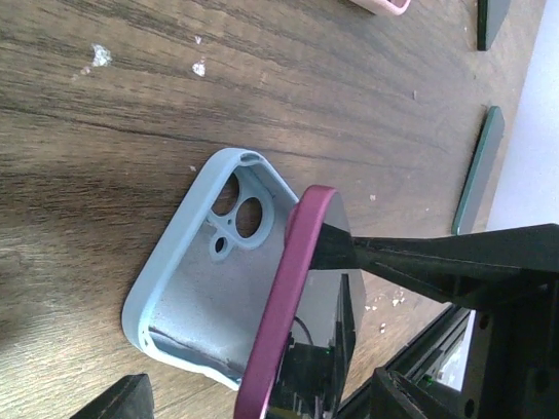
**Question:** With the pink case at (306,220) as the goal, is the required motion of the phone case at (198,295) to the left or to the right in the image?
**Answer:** Right.

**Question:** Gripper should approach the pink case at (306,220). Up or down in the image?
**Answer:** Up.

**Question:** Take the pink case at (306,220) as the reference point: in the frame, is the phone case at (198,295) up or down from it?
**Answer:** Down.

